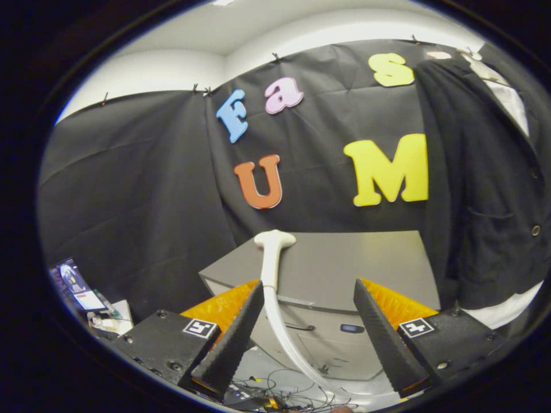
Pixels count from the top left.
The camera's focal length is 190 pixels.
**Question:** What's the depth to the grey cabinet @ [342, 263]?
**Answer:** 37.6 centimeters.

**Question:** How much distance separates the camera from the handle @ [297, 327]?
**Answer:** 28.3 centimeters.

**Question:** How far away does point [190, 263] sit from the point where this was shot?
**Answer:** 90.2 centimeters.

**Question:** am i right that point [252, 201] is further from camera than point [266, 131]
**Answer:** Yes.

**Question:** Estimate the distance between the camera and point [291, 163].
**Answer:** 84.9 centimeters.

**Question:** i need the depth for point [189, 232]
**Answer:** 91.6 centimeters.

**Question:** Under 36 centimeters from the camera, point [162, 259]?
**Answer:** No.

